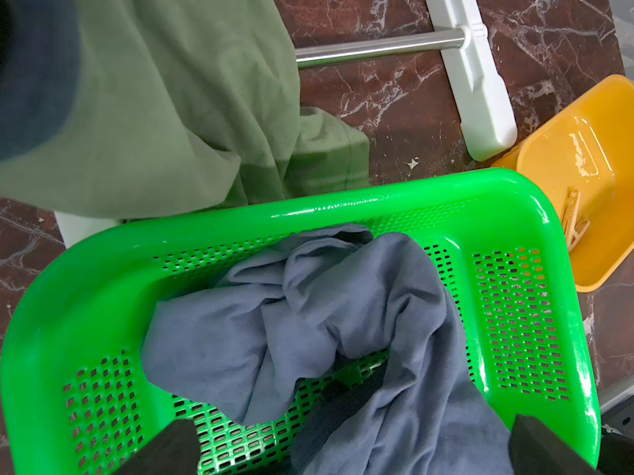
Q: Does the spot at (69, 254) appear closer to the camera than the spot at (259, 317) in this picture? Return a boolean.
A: true
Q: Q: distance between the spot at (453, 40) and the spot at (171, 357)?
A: 36 cm
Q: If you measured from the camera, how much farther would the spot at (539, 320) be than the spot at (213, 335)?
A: 6 cm
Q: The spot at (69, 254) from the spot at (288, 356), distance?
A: 13 cm
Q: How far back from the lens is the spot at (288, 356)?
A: 22 cm
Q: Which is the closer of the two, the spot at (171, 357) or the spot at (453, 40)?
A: the spot at (171, 357)
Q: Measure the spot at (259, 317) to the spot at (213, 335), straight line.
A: 3 cm
